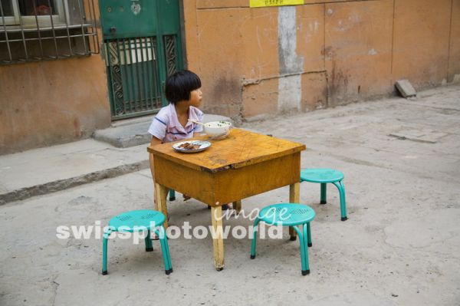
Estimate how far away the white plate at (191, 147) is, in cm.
347.7
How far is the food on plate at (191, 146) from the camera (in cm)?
345.8
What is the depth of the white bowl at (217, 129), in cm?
365.0
